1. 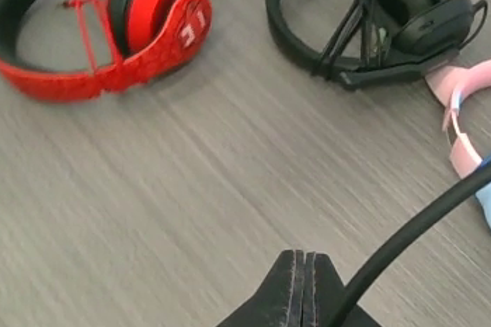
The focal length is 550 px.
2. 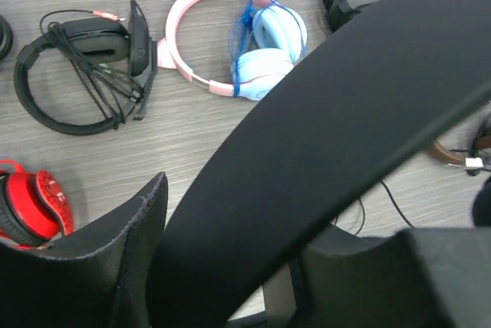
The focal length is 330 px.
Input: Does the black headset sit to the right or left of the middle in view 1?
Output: right
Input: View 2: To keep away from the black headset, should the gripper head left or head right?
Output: right
